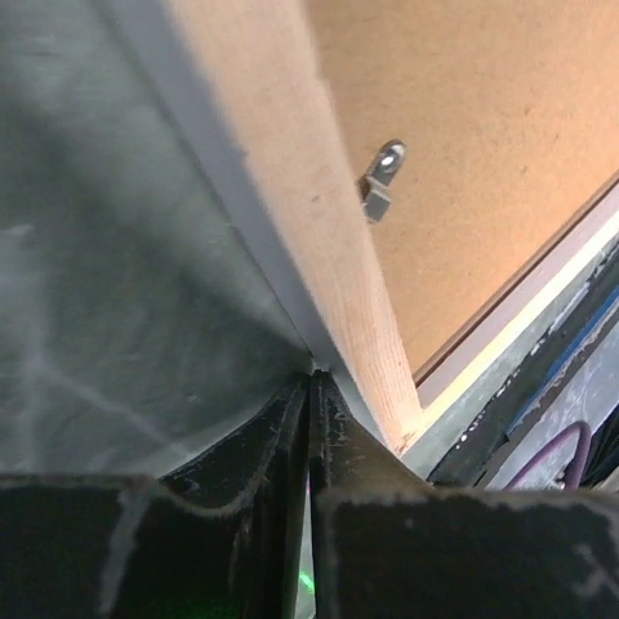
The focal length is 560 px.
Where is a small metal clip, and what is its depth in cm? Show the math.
Position in the image: (387, 161)
Opposite edges: (368, 217), (390, 140)
Apparent span = √((390 − 368)² + (217 − 140)²) = 80 px
Actual span ≈ 1.7 cm
Depth = focal length × actual span ÷ apparent span = 560 × 1.7 ÷ 80 = 11.9 cm
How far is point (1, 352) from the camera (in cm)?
8.6
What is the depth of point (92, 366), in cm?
9.9
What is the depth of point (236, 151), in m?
0.092
